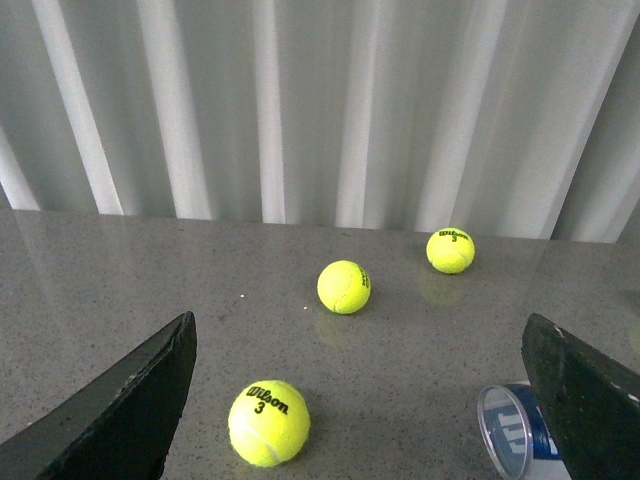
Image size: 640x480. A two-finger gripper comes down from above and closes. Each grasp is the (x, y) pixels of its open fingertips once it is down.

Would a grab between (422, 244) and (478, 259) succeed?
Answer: Yes

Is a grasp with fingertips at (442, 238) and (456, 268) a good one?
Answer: Yes

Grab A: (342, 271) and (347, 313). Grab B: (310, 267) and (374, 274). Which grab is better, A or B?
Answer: A

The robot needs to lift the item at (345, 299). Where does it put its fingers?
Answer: [[312, 286], [374, 291]]

